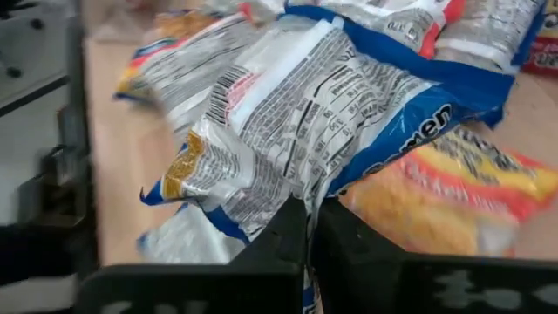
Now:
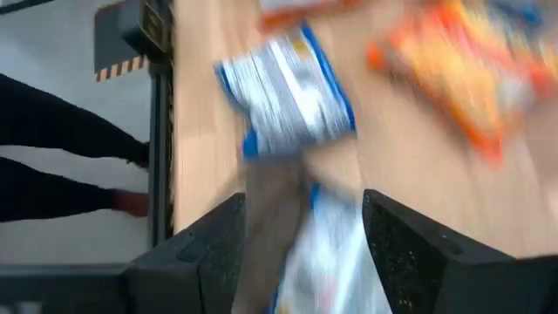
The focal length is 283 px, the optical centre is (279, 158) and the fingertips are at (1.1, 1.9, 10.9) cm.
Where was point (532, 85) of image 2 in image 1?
[516, 221]
